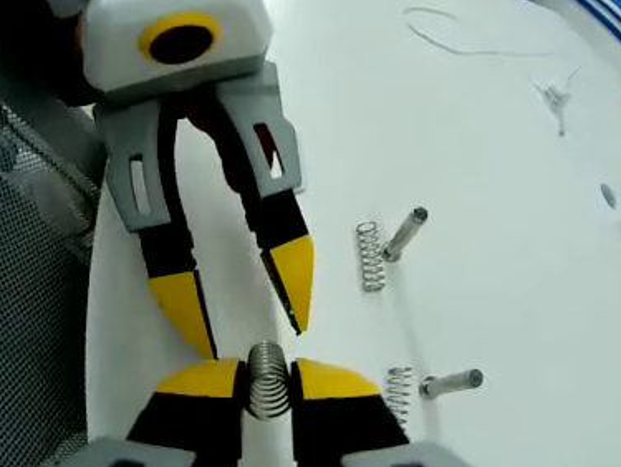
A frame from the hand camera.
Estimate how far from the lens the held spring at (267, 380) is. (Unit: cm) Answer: 11.4 centimeters
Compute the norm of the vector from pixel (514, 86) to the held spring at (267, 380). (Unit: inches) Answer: 20.6 inches
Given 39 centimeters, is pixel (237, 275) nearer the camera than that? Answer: yes
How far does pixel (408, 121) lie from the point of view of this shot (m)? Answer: 0.344 meters
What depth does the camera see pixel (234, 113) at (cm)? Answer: 14.7 centimeters
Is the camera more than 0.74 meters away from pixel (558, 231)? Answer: no
